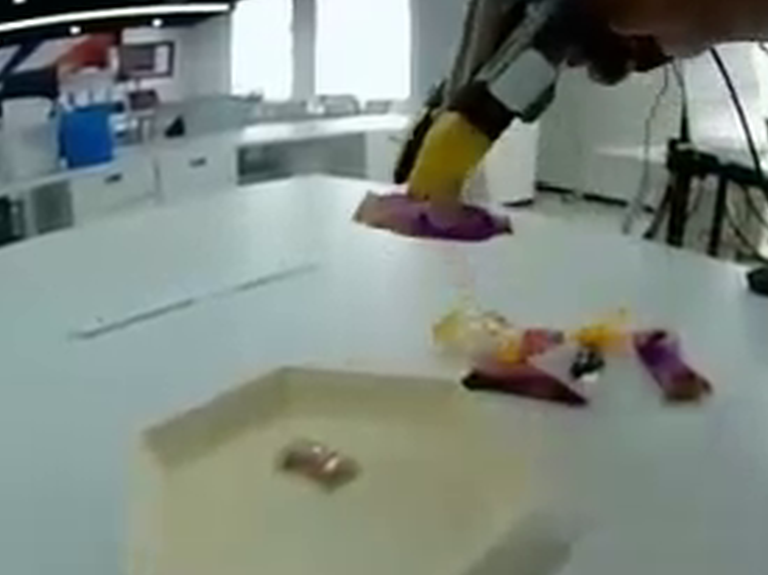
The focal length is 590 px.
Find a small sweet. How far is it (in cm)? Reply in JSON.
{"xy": [316, 461], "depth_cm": 32.7}
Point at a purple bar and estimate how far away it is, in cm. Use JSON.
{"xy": [431, 216], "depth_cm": 31.0}
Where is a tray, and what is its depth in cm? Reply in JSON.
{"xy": [344, 531], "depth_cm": 28.6}
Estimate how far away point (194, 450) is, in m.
0.33
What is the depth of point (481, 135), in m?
0.28
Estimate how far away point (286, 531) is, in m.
0.28
